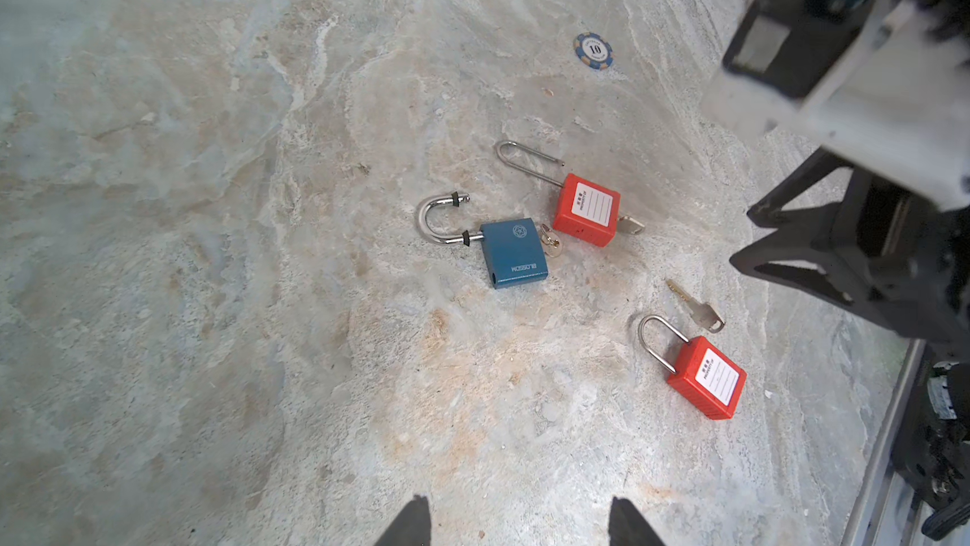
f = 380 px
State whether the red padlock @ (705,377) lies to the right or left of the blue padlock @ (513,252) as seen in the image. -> right
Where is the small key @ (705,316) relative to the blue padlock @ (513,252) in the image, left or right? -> right
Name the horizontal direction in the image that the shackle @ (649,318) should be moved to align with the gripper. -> left
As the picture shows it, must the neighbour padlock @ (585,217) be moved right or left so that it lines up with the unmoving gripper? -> left
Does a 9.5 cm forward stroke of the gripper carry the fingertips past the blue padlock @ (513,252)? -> no
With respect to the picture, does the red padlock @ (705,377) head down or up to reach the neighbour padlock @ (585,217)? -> up
